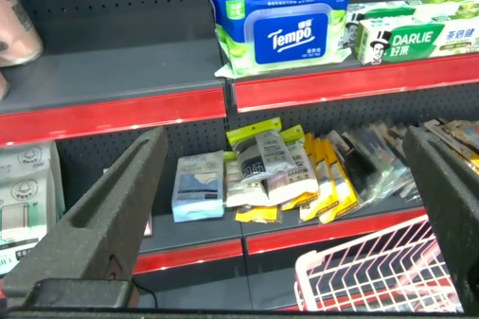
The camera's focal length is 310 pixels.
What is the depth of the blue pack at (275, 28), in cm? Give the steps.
Real size ~ 16.6 cm
Edge pixels: (216, 32), (344, 24)
Apparent size = sqrt((344 - 216)**2 + (32 - 24)**2) = 128 px
Distance from the camera = focal length * real size / apparent size = 310 * 16.6 / 128 = 40.2 cm
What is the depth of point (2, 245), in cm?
65.9
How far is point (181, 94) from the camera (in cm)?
41.1
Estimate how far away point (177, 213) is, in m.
0.735
